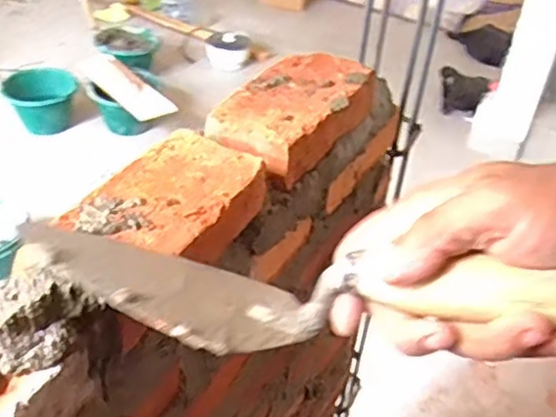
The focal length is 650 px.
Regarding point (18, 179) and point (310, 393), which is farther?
point (18, 179)

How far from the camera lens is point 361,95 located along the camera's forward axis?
541 millimetres

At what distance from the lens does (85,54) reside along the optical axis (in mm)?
2517

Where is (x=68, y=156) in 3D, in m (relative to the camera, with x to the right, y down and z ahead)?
(-0.734, -0.182, 2.313)

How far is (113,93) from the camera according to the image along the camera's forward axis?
2.266 metres

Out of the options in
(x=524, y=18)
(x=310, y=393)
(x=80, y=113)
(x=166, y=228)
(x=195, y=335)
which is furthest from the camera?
(x=80, y=113)

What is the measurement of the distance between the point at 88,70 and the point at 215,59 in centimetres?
58.4

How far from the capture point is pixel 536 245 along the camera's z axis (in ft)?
0.821

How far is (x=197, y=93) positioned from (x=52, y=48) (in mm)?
596

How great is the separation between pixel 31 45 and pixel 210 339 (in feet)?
8.783

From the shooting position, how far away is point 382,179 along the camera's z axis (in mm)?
683

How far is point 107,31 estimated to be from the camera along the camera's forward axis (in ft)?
8.890

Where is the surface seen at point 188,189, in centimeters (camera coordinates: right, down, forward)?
(-5.6, -1.2, 41.0)

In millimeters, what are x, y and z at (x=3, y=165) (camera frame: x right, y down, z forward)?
(-927, -146, 2244)

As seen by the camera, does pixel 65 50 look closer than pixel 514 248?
No

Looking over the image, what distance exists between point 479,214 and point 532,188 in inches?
0.95

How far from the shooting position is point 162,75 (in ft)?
8.908

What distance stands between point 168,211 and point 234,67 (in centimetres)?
244.9

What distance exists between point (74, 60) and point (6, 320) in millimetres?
2341

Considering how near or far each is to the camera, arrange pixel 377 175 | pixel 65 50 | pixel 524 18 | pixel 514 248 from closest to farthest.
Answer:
pixel 514 248
pixel 377 175
pixel 524 18
pixel 65 50

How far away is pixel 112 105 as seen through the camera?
2.252m

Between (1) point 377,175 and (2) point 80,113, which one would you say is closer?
(1) point 377,175

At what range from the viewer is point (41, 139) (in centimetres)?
233.9
